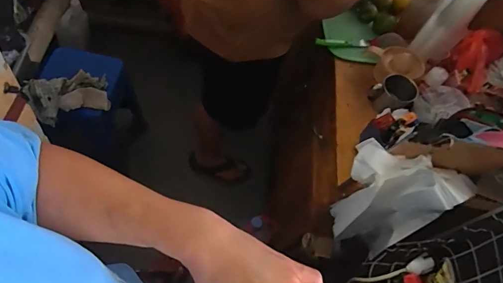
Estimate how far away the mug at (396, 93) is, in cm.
89.4
